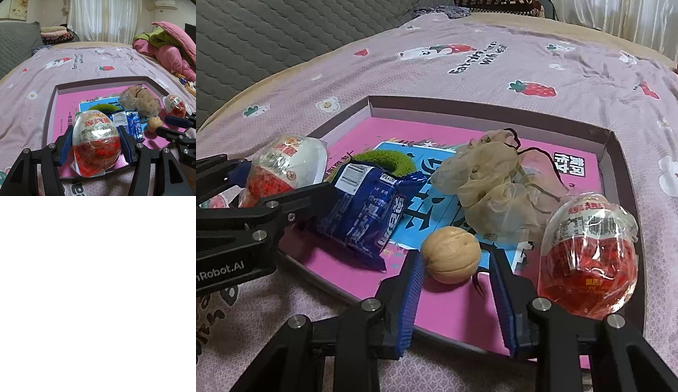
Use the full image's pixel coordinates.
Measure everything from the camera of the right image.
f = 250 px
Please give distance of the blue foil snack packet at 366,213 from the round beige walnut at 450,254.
About 5.5 centimeters
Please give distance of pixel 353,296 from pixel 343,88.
About 38.2 centimeters
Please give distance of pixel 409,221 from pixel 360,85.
About 31.5 centimeters
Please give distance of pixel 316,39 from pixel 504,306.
About 96.6 centimeters
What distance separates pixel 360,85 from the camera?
About 38.7 centimeters
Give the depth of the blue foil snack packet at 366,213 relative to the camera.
About 14.4 centimeters
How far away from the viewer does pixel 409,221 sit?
About 17.7 centimeters
